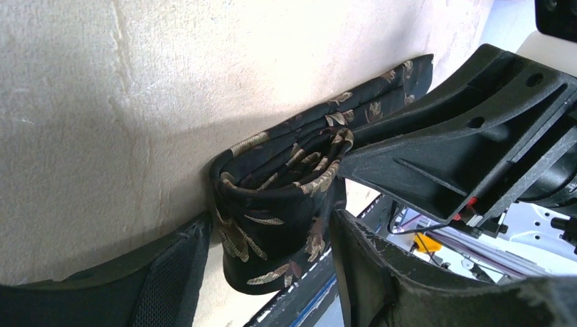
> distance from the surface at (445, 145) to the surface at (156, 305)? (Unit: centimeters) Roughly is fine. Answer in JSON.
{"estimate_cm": 16}
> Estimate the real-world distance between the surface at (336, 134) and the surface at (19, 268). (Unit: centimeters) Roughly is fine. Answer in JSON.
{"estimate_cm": 16}
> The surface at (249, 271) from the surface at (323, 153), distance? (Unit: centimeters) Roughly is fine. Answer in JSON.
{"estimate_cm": 8}
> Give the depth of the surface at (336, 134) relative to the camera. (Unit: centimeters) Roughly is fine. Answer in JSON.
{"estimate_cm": 19}
